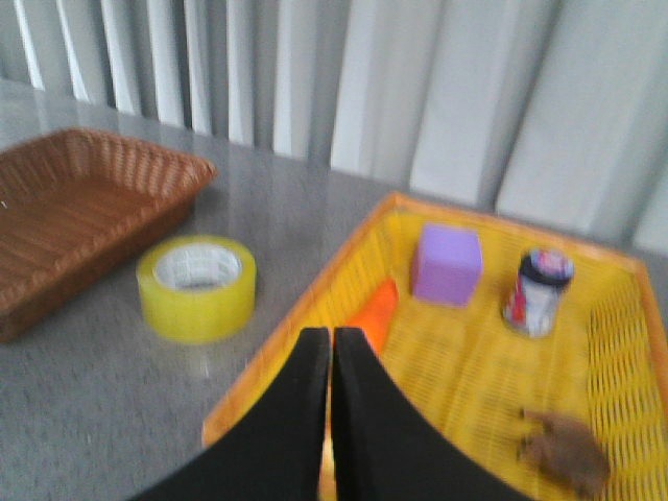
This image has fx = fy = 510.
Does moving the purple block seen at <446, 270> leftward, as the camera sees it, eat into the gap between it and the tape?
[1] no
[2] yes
[2] yes
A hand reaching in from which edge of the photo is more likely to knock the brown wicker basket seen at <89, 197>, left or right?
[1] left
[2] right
[1] left
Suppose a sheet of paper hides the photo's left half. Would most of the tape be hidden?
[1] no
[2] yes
[2] yes
